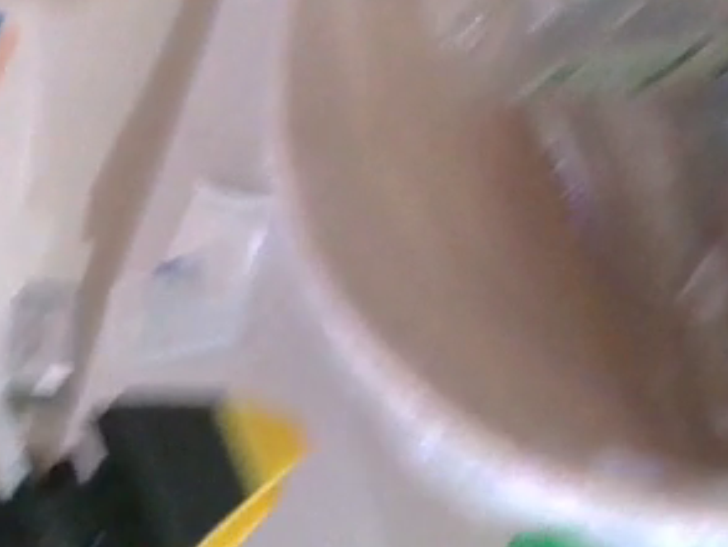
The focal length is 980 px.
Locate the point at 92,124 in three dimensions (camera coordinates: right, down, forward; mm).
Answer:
(-226, -123, 822)

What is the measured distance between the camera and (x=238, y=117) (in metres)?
0.749

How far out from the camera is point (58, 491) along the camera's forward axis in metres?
0.326

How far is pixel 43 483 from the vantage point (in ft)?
1.090

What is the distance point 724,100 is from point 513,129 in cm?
7.1

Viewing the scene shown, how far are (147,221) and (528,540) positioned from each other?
1.458ft

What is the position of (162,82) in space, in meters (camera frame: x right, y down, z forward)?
(-0.173, -0.161, 0.848)

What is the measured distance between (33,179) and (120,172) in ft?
0.266

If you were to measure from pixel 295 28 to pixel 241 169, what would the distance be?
1.534ft

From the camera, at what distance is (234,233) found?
695 mm

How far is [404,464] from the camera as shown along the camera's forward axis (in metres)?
0.550

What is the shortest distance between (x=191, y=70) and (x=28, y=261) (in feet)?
0.669

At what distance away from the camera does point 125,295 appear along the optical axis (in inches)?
29.67

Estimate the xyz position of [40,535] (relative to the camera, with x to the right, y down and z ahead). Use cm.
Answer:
(-11.1, 9.0, 32.4)

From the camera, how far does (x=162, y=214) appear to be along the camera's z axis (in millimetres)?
764

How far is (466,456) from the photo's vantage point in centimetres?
19.0

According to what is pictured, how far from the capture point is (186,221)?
73.0 centimetres

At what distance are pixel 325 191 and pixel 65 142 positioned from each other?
60.8 centimetres
